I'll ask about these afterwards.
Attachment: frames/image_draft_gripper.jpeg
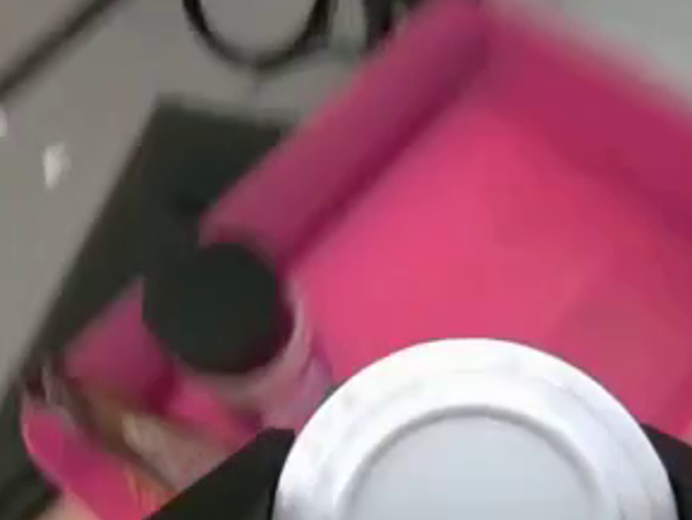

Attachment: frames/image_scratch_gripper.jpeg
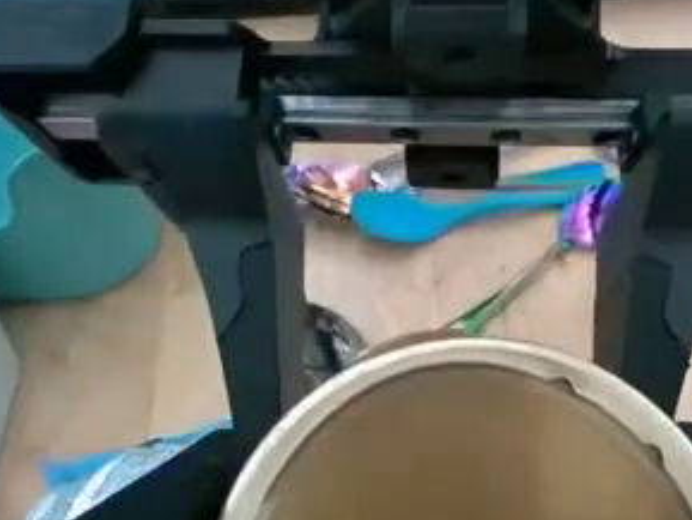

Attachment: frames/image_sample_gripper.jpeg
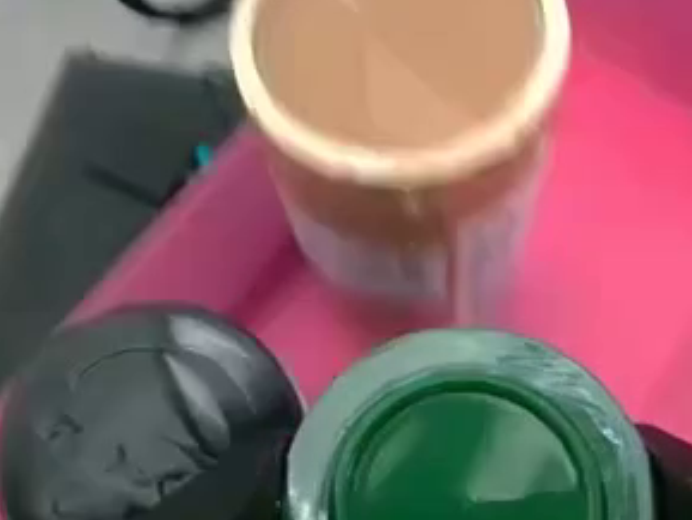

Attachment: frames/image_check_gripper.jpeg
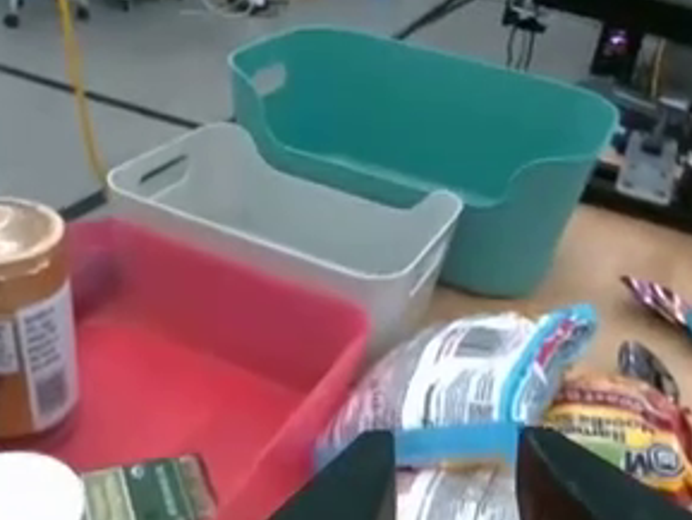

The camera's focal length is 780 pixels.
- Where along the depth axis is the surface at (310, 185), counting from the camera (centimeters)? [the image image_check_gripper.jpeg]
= 55.4
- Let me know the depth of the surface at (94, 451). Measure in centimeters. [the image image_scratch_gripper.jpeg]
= 35.7
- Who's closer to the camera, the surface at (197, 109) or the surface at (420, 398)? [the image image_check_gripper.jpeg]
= surface at (420, 398)
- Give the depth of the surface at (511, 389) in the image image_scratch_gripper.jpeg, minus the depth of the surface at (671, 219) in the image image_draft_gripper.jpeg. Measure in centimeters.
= -24.8
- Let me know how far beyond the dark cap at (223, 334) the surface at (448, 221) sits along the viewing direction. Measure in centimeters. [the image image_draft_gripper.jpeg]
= 13.1
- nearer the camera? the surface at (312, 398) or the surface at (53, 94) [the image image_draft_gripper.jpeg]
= surface at (312, 398)
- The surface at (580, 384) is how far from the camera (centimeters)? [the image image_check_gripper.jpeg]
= 41.2
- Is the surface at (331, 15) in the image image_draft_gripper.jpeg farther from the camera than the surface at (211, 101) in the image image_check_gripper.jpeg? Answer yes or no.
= no
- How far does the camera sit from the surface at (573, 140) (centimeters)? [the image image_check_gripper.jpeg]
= 62.8
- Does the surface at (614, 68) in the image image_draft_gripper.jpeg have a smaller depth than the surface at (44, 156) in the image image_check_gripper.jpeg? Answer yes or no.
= yes
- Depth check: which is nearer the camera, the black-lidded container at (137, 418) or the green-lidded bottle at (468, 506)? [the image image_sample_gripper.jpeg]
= green-lidded bottle
